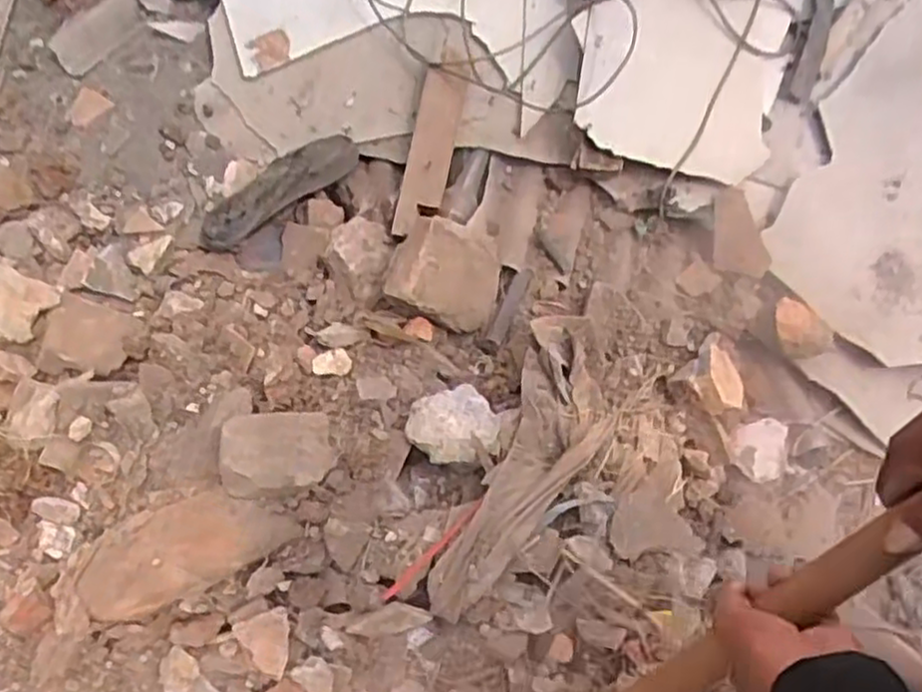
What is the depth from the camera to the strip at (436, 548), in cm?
87.6
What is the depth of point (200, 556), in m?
0.806
